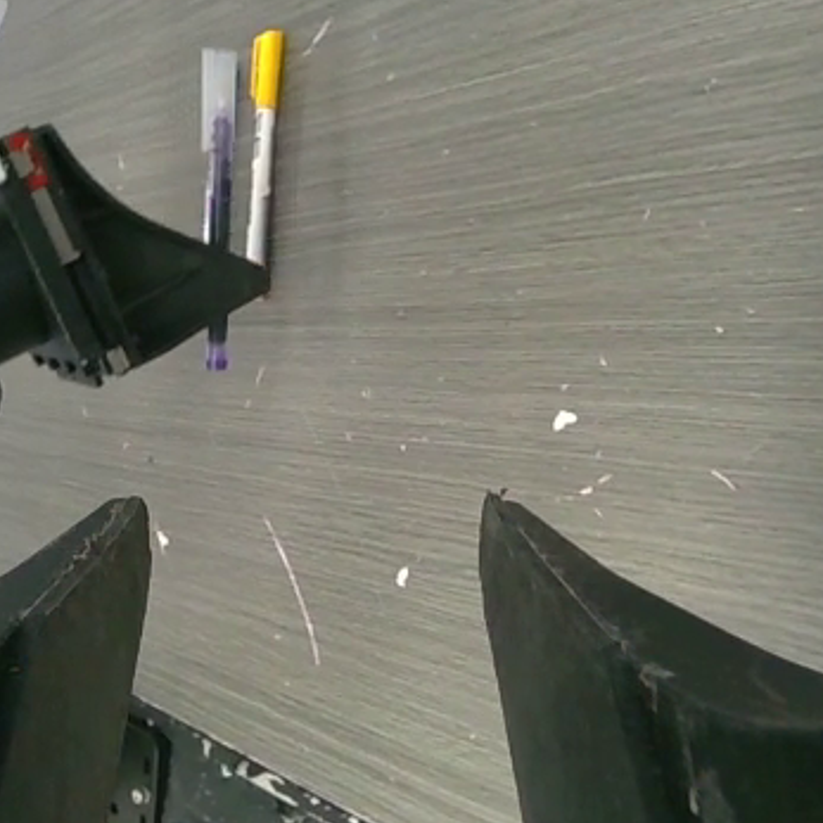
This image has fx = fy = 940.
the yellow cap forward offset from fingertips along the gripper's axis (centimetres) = 37
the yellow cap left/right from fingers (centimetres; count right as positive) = -2
